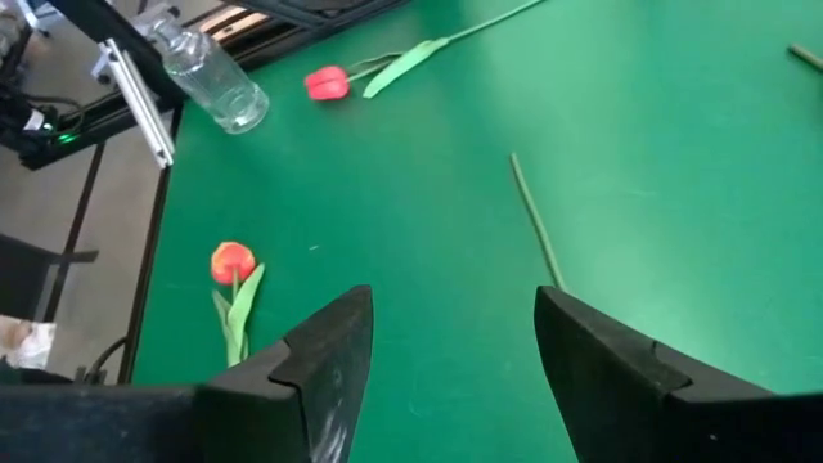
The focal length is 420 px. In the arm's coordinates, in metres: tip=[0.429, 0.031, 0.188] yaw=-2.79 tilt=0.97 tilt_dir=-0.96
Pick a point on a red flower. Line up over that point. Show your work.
Red flower: pixel (327, 82)
Where the gripper would land: (538, 412)
Error right in the image ≈ -0.161 m
Error up in the image ≈ 0.320 m
Image right, in the arm's axes = (cos(yaw), sin(yaw)) = (cos(-2.79), sin(-2.79)) = (-0.939, -0.344)
Image up, in the arm's axes = (-sin(yaw), cos(yaw)) = (0.344, -0.939)
Move = error right × image right + error up × image up = -0.161 × (-0.939, -0.344) + 0.320 × (0.344, -0.939) = (0.261, -0.245) m
New position = tip + move = (0.429, 0.031) + (0.261, -0.245) = (0.690, -0.214) m
Length of the move = √(0.261² + (-0.245)²) = 0.358 m
Lined up already (within 0.02 m)? 0.358 ≥ 0.02, so no
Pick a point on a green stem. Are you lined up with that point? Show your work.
Green stem: pixel (549, 256)
Where the gripper would land: (538, 412)
Error right in the image ≈ 0.023 m
Error up in the image ≈ 0.101 m
Image right, in the arm's axes = (cos(yaw), sin(yaw)) = (cos(-2.79), sin(-2.79)) = (-0.939, -0.344)
Image up, in the arm's axes = (-sin(yaw), cos(yaw)) = (0.344, -0.939)
Move = error right × image right + error up × image up = 0.023 × (-0.939, -0.344) + 0.101 × (0.344, -0.939) = (0.013, -0.103) m
New position = tip + move = (0.429, 0.031) + (0.013, -0.103) = (0.442, -0.072) m
Length of the move = √(0.013² + (-0.103)²) = 0.104 m
Lined up (within 0.02 m)? 0.104 ≥ 0.02, so no
